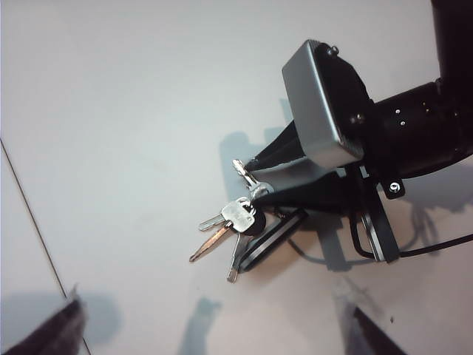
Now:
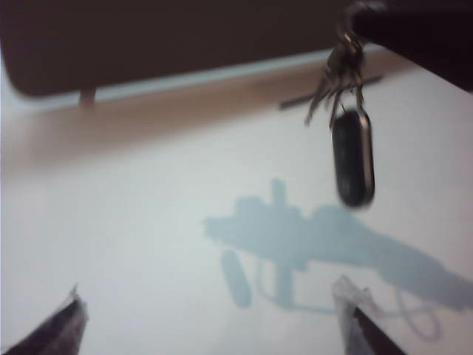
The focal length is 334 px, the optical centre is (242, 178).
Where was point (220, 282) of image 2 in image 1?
[254, 130]
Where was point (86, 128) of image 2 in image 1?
out of view
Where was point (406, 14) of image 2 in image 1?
moved
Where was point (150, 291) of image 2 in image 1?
[177, 130]
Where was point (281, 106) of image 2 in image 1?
out of view
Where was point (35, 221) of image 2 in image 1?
[47, 41]
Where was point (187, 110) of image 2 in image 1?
out of view
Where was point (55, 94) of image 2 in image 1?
out of view
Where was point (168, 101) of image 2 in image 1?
out of view
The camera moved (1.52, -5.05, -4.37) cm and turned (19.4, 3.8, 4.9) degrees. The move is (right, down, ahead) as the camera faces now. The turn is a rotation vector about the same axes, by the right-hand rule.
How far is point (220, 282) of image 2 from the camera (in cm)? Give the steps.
In image 1: (254, 130)
Lens distortion: small
Without the rotation = (254, 130) rotated by (-19.4, -3.8, -4.9) degrees = (232, 244)
Parallax in y = 244 - 282 = -38 px
Pixels from centre = 244 - 178 = 66 px
Depth = (focal length * move down - pixels from centre * move ahead) / parallax = (334 * (-5.05) - 66 * (-4.37)) / (-38) = (-1686.7 - (-288.42)) / (-38) = -1398.28 / (-38) = 36.8 cm
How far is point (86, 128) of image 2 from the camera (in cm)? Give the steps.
In image 1: out of view, so can't triangulate
Depth by eye ≈ 50.4 cm
